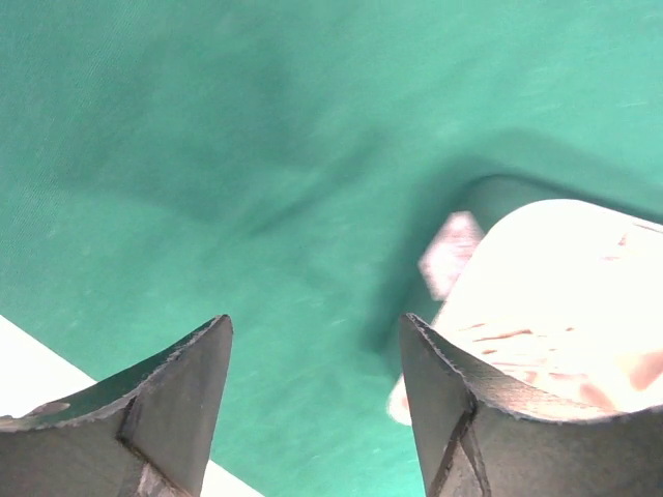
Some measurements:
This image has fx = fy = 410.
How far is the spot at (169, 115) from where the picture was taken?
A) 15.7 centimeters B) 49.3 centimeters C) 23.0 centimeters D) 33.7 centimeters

A

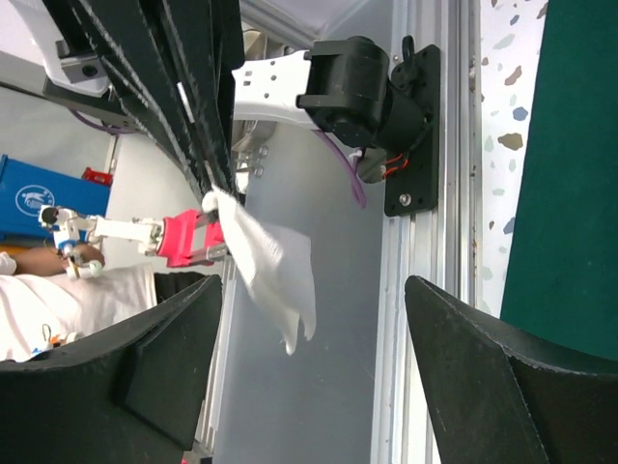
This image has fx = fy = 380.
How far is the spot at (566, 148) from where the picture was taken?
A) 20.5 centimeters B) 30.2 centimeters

B

